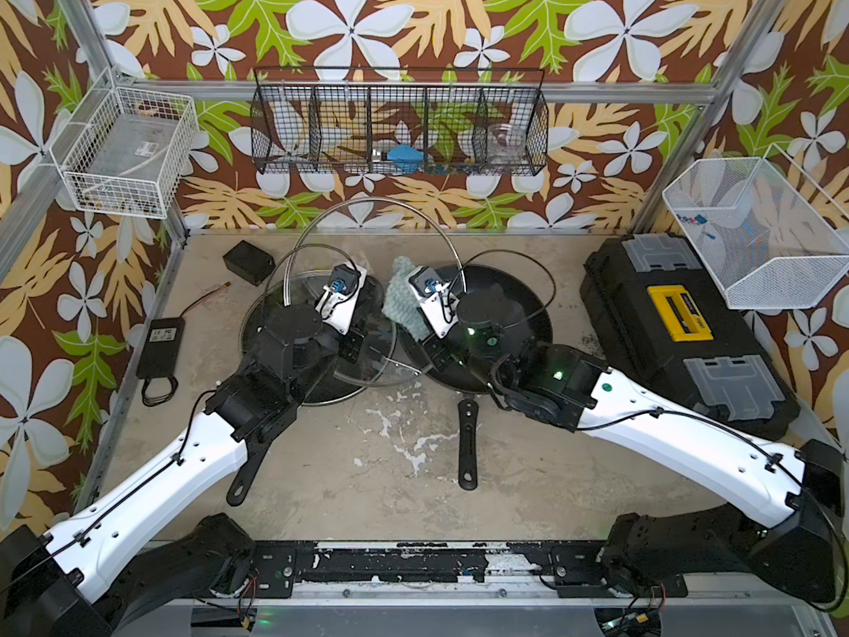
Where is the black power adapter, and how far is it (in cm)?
(162, 349), 100.1 cm
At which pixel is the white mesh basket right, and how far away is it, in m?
(770, 237), 0.832 m
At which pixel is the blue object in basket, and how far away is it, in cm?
(407, 157), 95.2 cm
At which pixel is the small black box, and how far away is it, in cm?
(259, 264), 111.6 cm
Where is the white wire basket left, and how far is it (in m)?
(126, 151), 0.871 m
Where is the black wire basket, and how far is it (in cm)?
(430, 123), 99.6 cm
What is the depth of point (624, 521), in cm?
68.0
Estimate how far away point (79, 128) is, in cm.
82.4
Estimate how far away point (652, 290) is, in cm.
89.0
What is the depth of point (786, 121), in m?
0.80
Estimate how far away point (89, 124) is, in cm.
83.5
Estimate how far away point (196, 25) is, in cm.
87.2
